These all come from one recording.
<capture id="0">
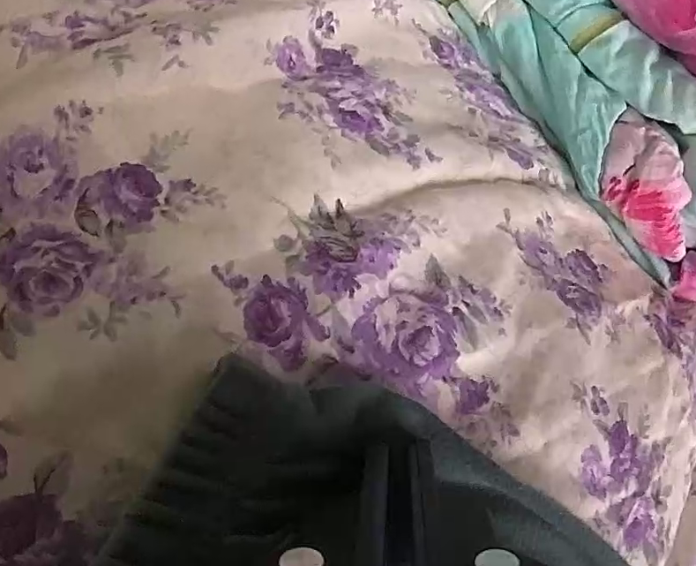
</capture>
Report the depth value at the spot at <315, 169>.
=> 14.6 centimetres
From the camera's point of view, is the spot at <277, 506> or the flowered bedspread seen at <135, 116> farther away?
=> the flowered bedspread seen at <135, 116>
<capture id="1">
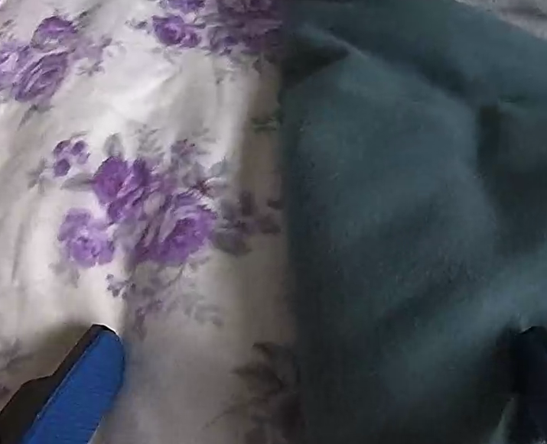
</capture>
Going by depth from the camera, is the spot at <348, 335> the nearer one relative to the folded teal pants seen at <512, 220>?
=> yes
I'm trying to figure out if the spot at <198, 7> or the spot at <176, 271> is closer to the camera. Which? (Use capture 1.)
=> the spot at <176, 271>
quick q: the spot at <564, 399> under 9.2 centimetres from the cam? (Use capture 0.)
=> no
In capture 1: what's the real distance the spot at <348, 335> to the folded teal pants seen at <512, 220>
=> 6.4 centimetres
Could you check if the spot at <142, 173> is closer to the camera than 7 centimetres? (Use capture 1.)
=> no
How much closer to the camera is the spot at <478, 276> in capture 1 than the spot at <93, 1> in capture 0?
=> 2.1 centimetres
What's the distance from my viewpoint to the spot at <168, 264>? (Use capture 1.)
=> 11.7 centimetres
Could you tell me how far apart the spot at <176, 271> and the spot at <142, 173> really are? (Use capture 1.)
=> 3.2 centimetres
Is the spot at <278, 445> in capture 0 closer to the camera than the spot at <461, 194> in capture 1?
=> yes
